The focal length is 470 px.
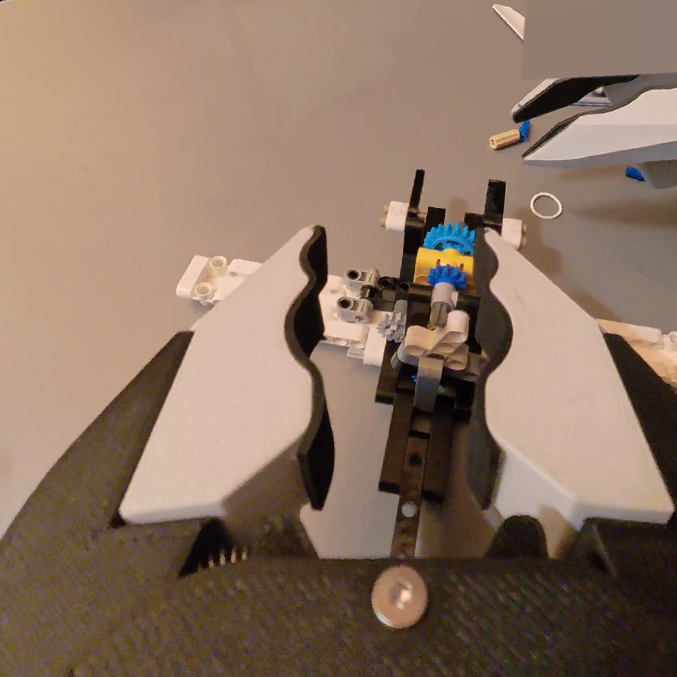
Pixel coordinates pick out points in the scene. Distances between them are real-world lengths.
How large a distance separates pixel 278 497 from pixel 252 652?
0.87 inches

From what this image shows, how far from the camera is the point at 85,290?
23.9cm

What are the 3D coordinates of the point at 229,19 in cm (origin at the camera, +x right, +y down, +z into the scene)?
(-7.3, -22.0, 30.9)

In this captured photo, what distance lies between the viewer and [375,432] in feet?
0.649

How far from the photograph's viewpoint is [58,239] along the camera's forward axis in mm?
252

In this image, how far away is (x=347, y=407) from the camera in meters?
0.203

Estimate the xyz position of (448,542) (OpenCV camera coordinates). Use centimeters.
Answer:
(4.3, 7.4, 18.0)

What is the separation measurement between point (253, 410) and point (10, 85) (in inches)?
13.03

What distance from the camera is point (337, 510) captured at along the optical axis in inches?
7.46

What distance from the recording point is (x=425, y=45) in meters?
0.282

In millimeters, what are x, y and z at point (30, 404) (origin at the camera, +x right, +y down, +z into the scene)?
(-124, 24, 221)

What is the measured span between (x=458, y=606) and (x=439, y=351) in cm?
10.6

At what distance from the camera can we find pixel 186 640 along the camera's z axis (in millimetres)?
54

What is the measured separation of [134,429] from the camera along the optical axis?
0.266ft

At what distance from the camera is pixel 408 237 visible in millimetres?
189
